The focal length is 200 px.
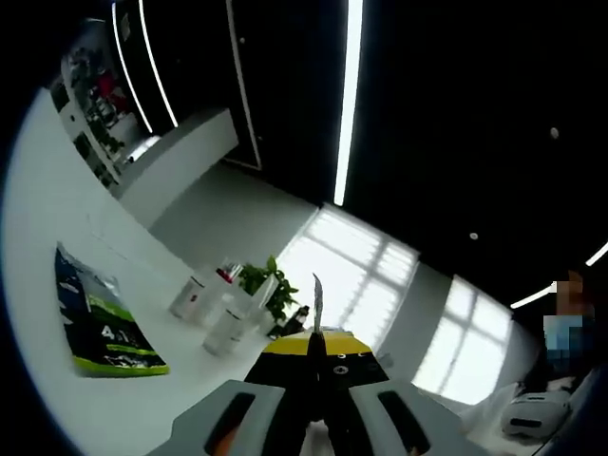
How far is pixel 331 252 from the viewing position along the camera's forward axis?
104.31 inches

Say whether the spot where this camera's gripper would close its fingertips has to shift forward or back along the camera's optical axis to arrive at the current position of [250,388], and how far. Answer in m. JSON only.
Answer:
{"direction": "back", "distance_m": 0.072}

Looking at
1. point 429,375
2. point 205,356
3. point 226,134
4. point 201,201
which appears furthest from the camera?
point 201,201

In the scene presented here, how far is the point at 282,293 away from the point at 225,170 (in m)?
3.171

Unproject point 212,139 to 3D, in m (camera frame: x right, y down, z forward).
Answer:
(-1.444, -1.433, 2.362)

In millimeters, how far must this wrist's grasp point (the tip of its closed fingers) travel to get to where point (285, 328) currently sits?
841

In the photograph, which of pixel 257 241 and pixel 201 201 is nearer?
pixel 257 241

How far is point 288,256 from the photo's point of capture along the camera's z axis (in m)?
2.589

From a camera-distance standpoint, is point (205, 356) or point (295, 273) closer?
point (205, 356)

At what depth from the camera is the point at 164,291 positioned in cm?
34.5

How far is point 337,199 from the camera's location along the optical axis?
257.9cm

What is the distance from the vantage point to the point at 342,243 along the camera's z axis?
8.930 feet

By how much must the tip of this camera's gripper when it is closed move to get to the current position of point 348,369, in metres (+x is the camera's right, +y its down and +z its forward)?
(0.017, 0.003, -0.056)

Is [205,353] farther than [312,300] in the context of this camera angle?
No

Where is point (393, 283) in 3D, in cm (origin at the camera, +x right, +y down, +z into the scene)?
(106.7, 58.8, 245.5)

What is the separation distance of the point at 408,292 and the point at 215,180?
356.6 centimetres

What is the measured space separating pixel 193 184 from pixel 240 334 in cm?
365.7

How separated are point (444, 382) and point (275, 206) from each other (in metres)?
3.458

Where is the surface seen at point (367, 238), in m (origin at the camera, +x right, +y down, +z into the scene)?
(0.770, 0.000, 2.779)

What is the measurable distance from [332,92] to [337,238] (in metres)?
1.879

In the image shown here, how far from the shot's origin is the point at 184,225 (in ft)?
8.809

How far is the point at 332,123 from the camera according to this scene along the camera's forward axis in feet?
6.731

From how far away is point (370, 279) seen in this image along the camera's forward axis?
247.6 centimetres

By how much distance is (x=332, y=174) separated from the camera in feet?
8.782

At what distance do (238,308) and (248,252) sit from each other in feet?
7.756

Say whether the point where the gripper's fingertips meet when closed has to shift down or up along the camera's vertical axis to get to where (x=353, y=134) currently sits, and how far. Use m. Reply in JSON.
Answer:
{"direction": "up", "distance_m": 1.063}

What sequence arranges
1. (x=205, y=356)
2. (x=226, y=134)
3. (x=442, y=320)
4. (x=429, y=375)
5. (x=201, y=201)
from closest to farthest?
(x=205, y=356) < (x=429, y=375) < (x=442, y=320) < (x=226, y=134) < (x=201, y=201)
